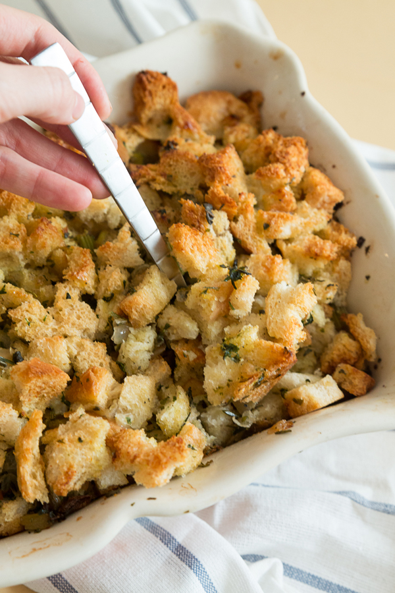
what length is the toasted bread cube at (31, 460)
I need it in metres. Digits only.
=> 0.039
